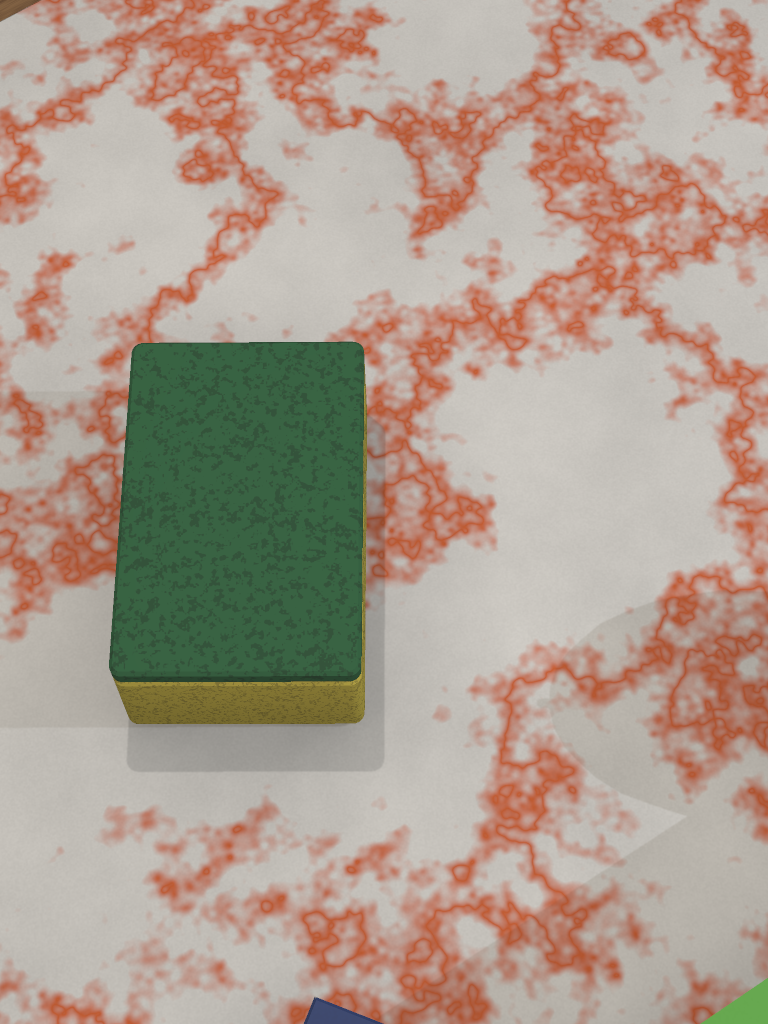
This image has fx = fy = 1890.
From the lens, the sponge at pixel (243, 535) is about 51 cm away.
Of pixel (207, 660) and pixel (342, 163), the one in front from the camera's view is pixel (207, 660).
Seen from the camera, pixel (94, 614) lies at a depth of 54 cm.
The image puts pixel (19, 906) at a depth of 51 cm.
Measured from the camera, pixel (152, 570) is 51 cm away.
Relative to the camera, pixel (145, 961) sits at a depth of 50 cm.
